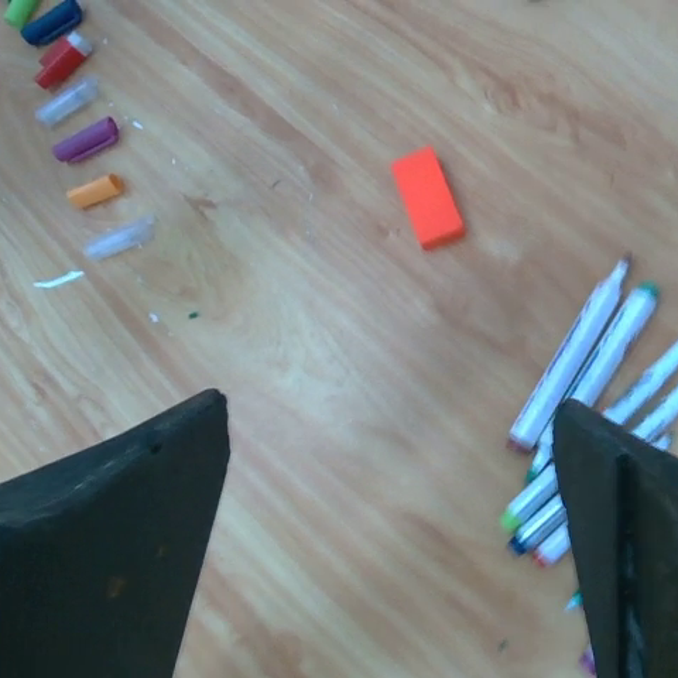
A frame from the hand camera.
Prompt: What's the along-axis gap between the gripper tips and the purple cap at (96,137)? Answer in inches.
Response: 9.7 inches forward.

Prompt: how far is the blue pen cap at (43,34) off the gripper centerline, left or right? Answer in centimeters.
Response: It comes to 23.9 centimeters to the left.

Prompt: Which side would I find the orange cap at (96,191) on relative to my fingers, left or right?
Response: The orange cap at (96,191)? left.

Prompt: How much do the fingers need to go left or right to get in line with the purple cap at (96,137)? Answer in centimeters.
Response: 18.8 centimeters to the left to line up with the purple cap at (96,137).

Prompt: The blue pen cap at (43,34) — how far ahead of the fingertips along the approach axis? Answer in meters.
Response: Approximately 0.322 meters.

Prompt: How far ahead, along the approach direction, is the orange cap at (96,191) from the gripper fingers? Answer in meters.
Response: About 0.214 meters.

